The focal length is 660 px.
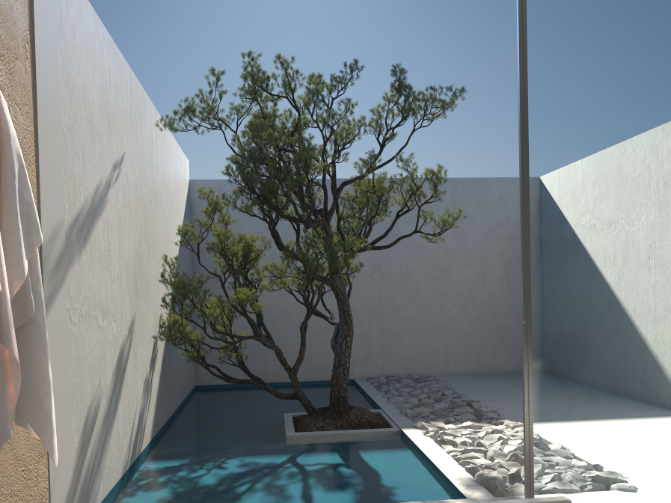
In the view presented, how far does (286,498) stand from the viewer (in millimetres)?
3961

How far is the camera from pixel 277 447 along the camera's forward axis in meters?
5.30

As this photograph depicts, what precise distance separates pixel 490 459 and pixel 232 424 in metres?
2.75

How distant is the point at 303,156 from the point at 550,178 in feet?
6.82

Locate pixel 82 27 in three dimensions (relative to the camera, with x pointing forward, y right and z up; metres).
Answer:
(3.97, -1.46, 1.29)

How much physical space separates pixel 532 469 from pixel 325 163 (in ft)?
10.0

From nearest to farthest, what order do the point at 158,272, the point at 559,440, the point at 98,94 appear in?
the point at 559,440, the point at 98,94, the point at 158,272

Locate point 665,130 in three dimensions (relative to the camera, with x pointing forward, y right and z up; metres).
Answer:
(3.38, 1.66, 0.60)

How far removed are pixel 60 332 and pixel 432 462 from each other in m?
2.65

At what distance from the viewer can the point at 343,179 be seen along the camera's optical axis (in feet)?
30.0

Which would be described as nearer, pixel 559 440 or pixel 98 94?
pixel 559 440

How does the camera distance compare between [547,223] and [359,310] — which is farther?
[359,310]

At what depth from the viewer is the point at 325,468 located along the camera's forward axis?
4.62 metres

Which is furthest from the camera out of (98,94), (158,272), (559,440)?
(158,272)

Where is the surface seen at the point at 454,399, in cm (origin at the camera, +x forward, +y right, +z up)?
(695, 127, -158)

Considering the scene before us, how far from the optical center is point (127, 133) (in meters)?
5.09

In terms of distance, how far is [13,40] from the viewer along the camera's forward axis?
2.86m

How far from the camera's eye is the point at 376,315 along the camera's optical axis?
9.08 m

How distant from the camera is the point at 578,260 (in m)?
3.29

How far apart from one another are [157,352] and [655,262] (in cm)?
426

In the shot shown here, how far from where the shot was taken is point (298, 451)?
16.9ft

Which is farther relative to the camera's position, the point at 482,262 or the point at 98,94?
the point at 482,262

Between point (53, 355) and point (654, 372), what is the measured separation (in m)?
2.96
